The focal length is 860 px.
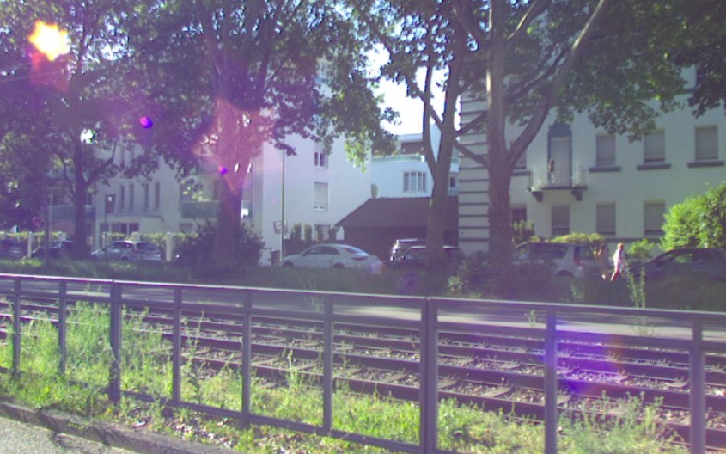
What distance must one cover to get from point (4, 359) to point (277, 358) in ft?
11.0

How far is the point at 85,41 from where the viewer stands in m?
43.3

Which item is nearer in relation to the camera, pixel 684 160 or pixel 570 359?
pixel 570 359

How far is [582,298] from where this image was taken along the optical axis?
66.2ft

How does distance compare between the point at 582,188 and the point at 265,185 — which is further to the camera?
the point at 265,185

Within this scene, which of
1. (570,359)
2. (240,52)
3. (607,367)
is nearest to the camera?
(607,367)

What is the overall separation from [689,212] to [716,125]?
4686 mm

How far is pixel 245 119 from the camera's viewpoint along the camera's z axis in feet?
99.5

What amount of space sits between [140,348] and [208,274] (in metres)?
19.0

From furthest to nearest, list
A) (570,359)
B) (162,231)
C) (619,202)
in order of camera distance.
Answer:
(162,231), (619,202), (570,359)

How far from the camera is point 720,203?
34.3 m

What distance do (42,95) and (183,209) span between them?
77.9 ft

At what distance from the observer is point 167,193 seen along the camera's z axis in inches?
2381

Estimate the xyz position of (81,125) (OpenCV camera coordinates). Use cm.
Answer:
(-1178, -413, 3496)

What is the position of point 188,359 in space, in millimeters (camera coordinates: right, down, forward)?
(-2434, 1797, 11826)

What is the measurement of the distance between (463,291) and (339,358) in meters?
10.8

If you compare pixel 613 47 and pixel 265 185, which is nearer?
pixel 613 47

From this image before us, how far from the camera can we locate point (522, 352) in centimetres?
1246

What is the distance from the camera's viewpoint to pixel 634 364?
11.6m

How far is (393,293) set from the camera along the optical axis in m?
24.5

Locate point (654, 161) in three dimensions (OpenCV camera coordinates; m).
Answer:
(13.38, -2.98, 40.76)

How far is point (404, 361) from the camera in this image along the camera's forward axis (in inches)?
464

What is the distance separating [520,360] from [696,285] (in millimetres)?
12129
